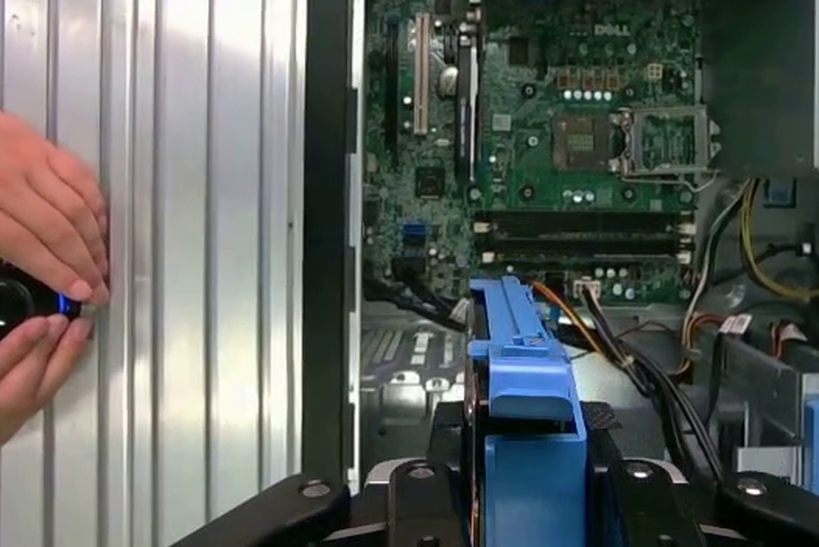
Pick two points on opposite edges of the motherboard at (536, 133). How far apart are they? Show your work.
True size ≈ 20.2 cm
Edges: (530, 277), (542, 1)
Apparent size = √((542 - 530)² + (277 - 1)²) = 276 px
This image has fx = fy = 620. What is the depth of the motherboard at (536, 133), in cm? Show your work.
Distance = focal length · true size / apparent size = 620 · 20.2 / 276 = 45.4 cm
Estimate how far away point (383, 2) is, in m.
0.451
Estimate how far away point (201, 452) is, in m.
0.462
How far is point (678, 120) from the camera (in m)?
0.457
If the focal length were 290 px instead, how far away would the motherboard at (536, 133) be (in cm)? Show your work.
Distance = focal length · true size / apparent size = 290 · 20.2 / 276 = 21.2 cm
